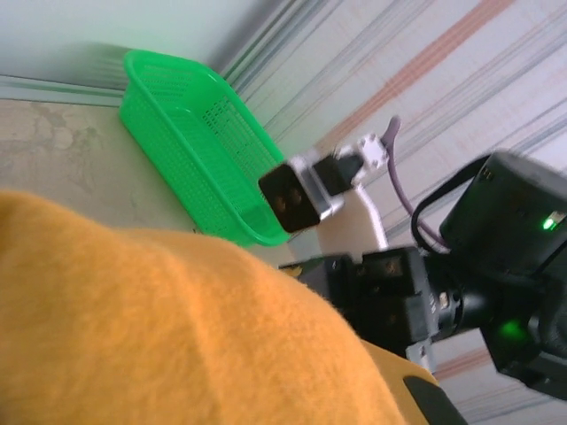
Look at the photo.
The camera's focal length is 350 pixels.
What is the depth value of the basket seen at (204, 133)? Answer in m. around 0.717 m
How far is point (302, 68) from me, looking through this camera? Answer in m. around 0.714 m
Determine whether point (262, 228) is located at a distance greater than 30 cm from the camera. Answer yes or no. yes
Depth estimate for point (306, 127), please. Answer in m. around 0.736 m
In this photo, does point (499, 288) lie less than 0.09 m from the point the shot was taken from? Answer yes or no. no
